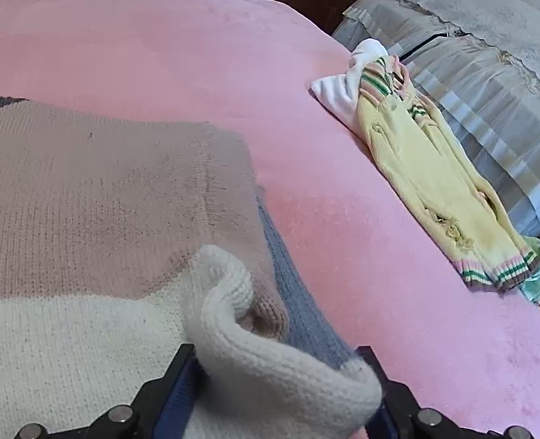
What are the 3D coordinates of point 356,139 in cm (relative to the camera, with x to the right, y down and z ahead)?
(11.7, -11.2, 42.6)

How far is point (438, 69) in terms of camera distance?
1055 millimetres

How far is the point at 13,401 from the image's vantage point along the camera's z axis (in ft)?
0.275

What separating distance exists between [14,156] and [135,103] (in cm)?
16.8

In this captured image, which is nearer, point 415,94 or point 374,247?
point 374,247

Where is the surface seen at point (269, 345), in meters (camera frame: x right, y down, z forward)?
(0.000, 0.036, 0.088)

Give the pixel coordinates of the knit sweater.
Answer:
[65,252]

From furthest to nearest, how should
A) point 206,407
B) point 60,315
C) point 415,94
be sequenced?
1. point 415,94
2. point 60,315
3. point 206,407

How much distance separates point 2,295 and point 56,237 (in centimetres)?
4.2

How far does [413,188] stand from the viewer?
1.253 feet

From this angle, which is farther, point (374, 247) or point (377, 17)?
point (377, 17)

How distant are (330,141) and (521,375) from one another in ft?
1.178

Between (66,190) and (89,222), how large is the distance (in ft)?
0.095

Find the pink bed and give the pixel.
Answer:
(170, 47)

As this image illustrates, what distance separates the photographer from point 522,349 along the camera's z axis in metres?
0.272

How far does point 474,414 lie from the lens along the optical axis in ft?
0.638

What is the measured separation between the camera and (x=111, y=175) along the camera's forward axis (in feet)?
0.587

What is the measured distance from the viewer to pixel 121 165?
0.186m

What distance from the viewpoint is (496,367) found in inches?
9.43
